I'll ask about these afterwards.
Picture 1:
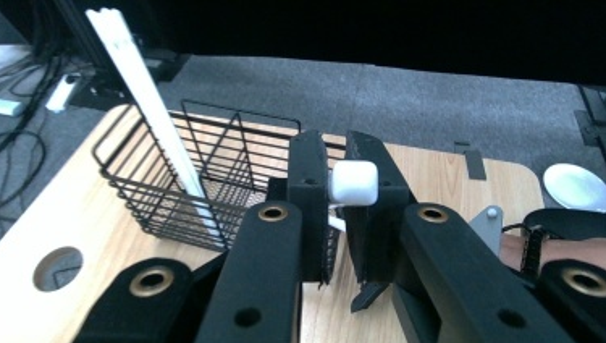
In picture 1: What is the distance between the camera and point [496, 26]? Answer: about 104.9cm
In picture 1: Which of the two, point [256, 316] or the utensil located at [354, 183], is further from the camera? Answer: the utensil located at [354, 183]
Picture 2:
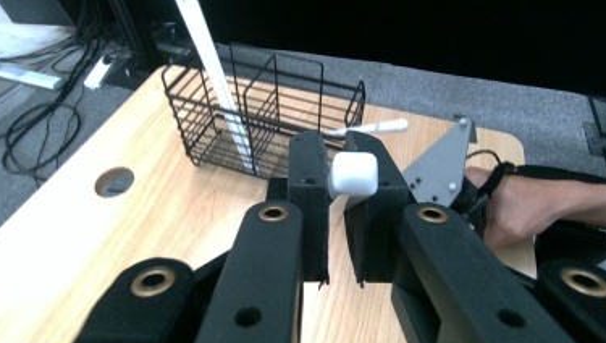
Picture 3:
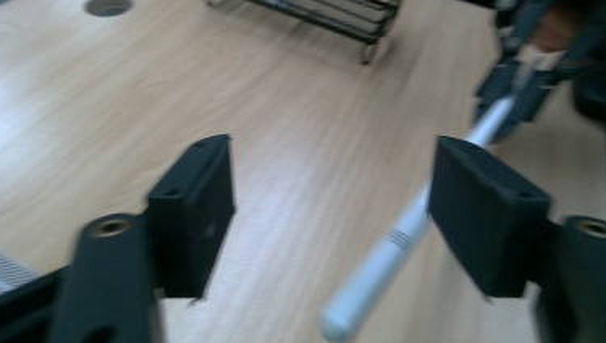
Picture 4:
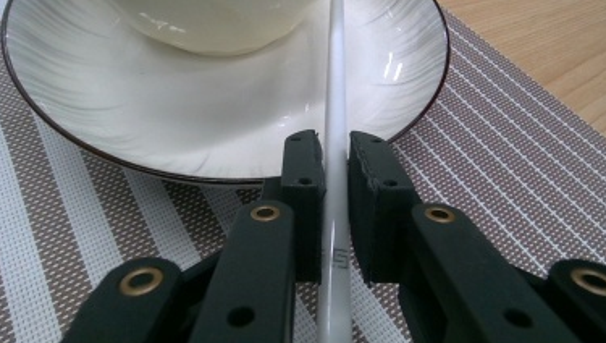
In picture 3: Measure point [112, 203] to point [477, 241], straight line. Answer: about 22.8cm
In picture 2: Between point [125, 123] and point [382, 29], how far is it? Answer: about 99.5cm
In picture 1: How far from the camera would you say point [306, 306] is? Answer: about 34.7cm
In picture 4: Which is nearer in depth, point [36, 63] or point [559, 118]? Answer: point [36, 63]
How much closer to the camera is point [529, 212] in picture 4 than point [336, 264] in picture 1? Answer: 22.4cm
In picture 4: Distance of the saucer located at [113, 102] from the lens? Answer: about 14.5cm
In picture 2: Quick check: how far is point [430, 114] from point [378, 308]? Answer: about 125.6cm
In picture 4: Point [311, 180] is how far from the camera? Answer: about 8.4cm
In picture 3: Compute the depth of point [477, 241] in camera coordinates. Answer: about 8.1cm
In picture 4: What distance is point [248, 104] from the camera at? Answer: about 15.5cm
